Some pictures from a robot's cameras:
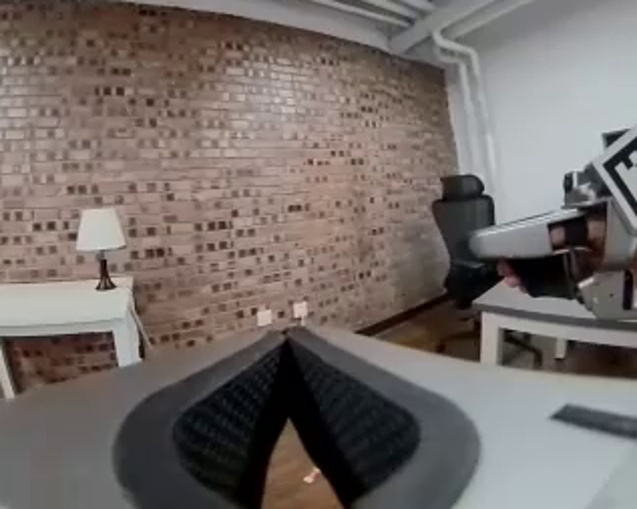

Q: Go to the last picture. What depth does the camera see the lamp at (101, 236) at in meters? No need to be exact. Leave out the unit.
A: 1.1
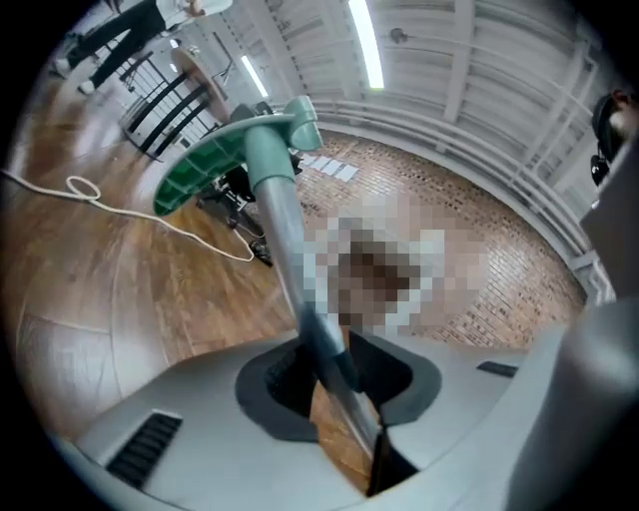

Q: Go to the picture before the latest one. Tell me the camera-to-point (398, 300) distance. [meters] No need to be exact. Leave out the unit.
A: 2.5
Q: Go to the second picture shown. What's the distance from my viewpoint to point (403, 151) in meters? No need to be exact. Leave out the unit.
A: 1.8
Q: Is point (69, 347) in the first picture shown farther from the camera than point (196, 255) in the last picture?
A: Yes
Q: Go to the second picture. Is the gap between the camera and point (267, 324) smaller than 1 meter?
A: Yes
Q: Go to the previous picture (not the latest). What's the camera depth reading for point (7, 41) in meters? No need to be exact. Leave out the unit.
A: 0.8
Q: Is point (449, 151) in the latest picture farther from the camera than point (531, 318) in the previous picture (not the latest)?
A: Yes
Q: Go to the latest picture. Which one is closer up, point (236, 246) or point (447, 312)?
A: point (236, 246)
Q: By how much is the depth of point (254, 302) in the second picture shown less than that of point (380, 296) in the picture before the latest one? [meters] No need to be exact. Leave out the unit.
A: 1.8
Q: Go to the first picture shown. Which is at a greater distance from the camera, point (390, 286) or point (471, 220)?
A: point (390, 286)
